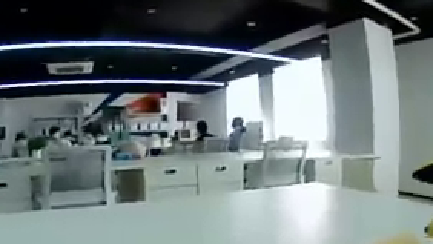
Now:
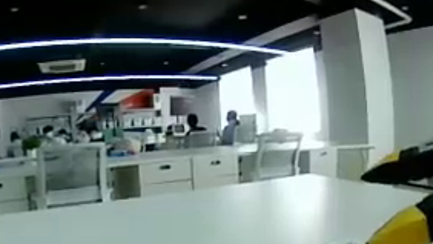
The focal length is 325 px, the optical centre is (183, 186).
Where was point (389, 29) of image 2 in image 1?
[397, 40]
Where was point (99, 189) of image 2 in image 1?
[103, 191]
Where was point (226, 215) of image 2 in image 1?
[232, 221]
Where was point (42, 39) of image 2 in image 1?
[50, 40]
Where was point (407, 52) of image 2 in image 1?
[415, 63]
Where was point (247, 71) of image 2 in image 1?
[255, 78]
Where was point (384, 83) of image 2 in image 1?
[391, 94]
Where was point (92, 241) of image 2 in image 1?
[98, 243]
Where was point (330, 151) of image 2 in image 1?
[336, 160]
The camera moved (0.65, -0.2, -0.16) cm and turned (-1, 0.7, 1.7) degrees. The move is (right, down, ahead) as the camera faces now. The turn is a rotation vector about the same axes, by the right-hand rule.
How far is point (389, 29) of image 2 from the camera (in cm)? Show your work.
Match in image 1: (397, 40)
Lens distortion: too large to triangulate
Estimated depth ≈ 441.9 cm
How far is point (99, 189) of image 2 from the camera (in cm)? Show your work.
Match in image 1: (103, 191)
Lens distortion: small
With the camera's turn undone = (103, 191) rotated by (1, -0.7, -1.7) degrees = (99, 188)
Parallax in y = 188 - 189 = -1 px, too small to triangulate
Estimated depth ≈ 210.4 cm
